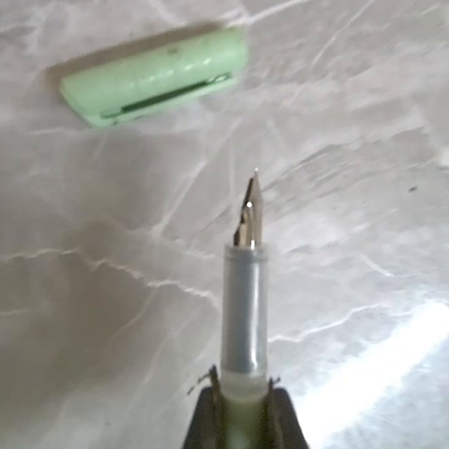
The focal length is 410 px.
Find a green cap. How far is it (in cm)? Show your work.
Pixel: (156, 81)
Edge pixels: (69, 106), (247, 51)
Span in pixels = sqrt((247 - 69)^2 + (106 - 51)^2) = 186 px
True span ≈ 5.9 cm
Depth = focal length * true span / span in pixels = 410 * 5.9 / 186 = 13.0 cm
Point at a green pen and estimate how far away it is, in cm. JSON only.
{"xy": [244, 302], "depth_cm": 9.2}
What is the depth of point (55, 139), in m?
0.128
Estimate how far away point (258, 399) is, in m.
0.089
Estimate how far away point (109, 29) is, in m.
0.134
